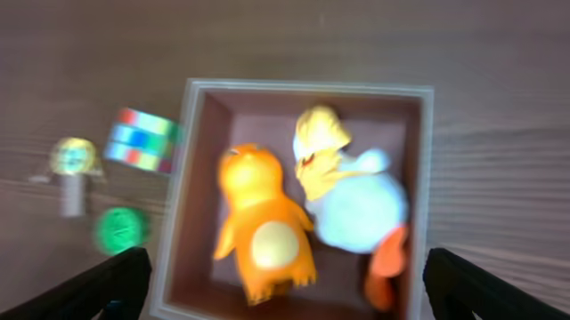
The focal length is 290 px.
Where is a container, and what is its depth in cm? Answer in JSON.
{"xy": [238, 111], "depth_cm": 31.0}
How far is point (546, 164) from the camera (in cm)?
25.6
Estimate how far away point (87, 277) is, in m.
0.070
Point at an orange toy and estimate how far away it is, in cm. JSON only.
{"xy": [268, 222], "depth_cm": 24.2}
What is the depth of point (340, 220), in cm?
23.0
